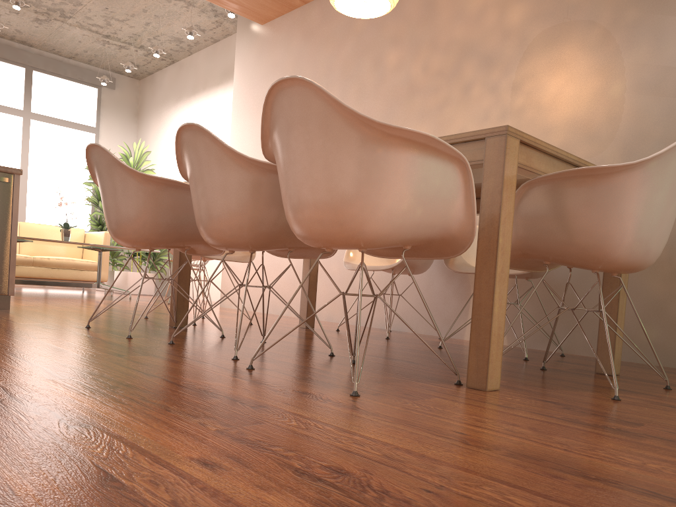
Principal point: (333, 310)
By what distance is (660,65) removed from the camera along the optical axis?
9.98 ft

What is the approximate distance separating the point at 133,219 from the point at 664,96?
108 inches

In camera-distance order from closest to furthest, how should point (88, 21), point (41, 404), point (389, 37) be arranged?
point (41, 404) → point (389, 37) → point (88, 21)

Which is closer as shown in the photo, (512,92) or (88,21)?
(512,92)

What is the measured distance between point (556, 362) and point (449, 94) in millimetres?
2139

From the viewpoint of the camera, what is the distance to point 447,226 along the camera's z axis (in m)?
1.80

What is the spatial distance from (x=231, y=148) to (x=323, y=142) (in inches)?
23.1

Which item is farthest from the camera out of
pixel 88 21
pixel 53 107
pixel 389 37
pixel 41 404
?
pixel 53 107

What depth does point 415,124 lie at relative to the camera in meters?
4.24

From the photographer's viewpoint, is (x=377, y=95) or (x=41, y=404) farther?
(x=377, y=95)

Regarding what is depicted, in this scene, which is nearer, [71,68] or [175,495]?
[175,495]

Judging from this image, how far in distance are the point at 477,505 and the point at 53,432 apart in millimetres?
719

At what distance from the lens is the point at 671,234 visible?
2987 mm

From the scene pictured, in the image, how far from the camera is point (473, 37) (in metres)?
3.89

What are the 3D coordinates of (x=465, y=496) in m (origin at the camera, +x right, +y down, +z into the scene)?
(0.19, 0.27, 0.83)

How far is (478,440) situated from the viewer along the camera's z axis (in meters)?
1.17

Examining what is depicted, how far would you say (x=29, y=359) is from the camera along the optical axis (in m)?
1.79

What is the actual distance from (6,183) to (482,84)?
311 centimetres

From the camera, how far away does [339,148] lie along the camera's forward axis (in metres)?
1.60

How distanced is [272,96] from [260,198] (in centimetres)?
52

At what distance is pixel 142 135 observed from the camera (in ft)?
30.4

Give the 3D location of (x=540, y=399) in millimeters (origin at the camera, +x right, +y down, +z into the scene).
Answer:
(610, 263, 1721)

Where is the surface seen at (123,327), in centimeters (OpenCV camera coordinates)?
(-111, 9, 309)
